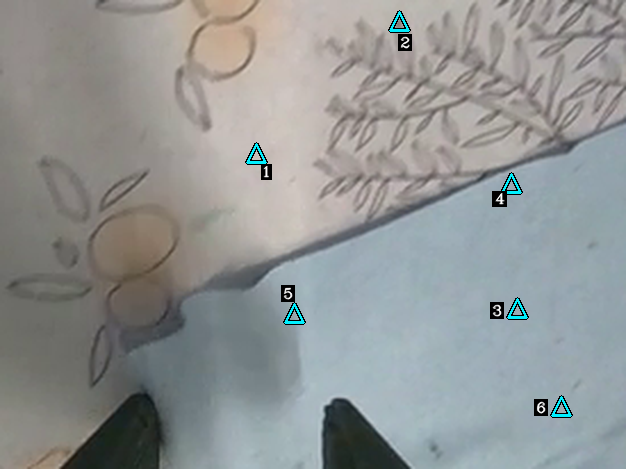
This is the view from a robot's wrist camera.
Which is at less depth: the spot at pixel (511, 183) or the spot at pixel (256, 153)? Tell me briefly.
Going with the spot at pixel (256, 153).
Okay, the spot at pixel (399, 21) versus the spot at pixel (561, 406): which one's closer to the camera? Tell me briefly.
That would be the spot at pixel (399, 21).
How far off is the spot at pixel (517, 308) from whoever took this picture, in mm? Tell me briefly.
Roughly 177 millimetres from the viewpoint.
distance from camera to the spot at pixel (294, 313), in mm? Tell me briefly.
Roughly 154 millimetres from the viewpoint.
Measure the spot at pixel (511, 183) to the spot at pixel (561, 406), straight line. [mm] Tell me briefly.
roughly 57 millimetres
